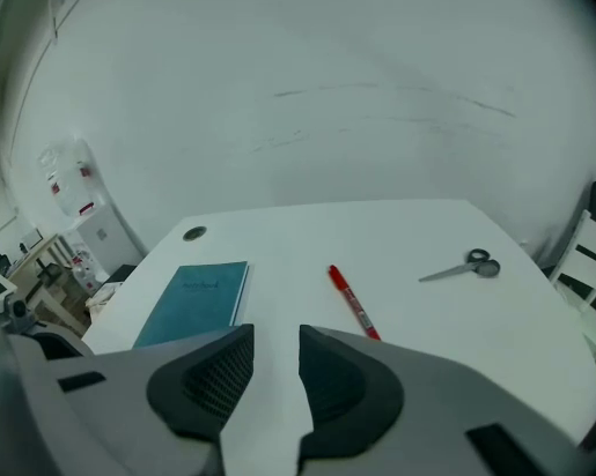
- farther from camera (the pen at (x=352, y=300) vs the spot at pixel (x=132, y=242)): the spot at pixel (x=132, y=242)
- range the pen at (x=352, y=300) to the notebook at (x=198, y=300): 223 mm
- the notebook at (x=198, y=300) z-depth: 230 mm
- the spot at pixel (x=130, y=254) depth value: 877 mm
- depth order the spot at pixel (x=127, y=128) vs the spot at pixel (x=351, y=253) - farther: the spot at pixel (x=127, y=128)
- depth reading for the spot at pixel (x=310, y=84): 456 mm
